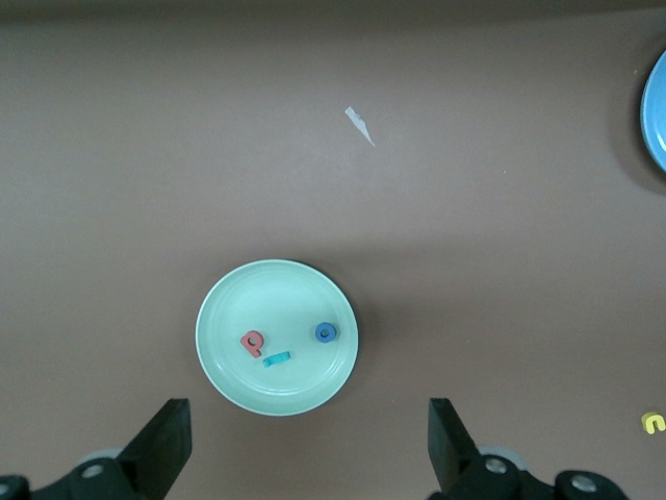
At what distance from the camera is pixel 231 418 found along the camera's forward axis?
0.53 meters

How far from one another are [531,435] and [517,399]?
2.19 inches

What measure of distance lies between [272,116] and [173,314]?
10.90 inches

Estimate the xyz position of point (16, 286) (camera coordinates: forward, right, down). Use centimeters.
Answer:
(51.3, -41.1, 4.2)

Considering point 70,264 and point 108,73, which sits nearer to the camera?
point 108,73

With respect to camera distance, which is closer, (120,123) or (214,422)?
(120,123)

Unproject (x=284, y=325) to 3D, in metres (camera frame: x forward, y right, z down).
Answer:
(0.508, -0.065, 0.089)

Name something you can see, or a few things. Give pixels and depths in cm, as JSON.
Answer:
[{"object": "green plate", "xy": [239, 386], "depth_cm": 51.2}, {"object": "salmon letter", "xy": [252, 342], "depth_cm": 51.0}]

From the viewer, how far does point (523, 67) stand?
46.7 centimetres

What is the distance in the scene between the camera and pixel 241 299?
503 millimetres

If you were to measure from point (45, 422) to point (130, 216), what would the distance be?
0.31 meters

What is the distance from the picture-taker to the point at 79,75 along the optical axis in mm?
477

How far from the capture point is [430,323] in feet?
1.67

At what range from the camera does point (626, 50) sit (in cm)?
46.3

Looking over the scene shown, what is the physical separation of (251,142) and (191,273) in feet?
0.59

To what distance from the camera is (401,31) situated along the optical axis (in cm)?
46.4

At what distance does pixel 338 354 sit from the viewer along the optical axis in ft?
1.66
